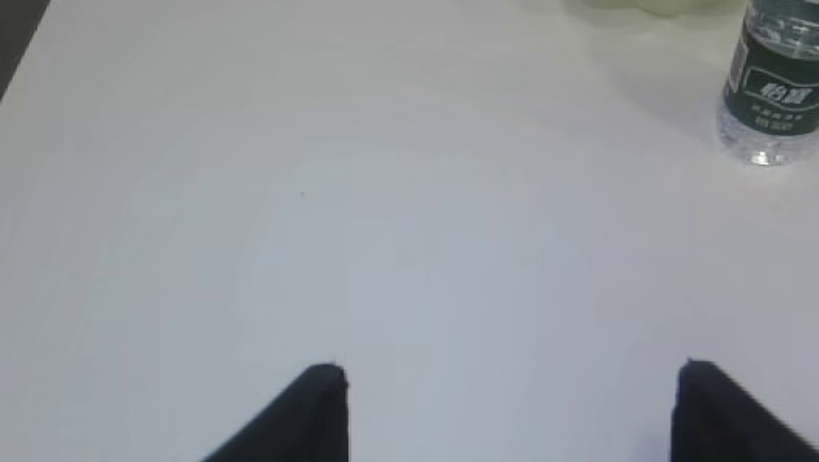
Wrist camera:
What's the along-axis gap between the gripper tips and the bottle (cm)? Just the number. 27.7
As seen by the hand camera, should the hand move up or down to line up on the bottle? up
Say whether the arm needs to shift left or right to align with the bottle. right
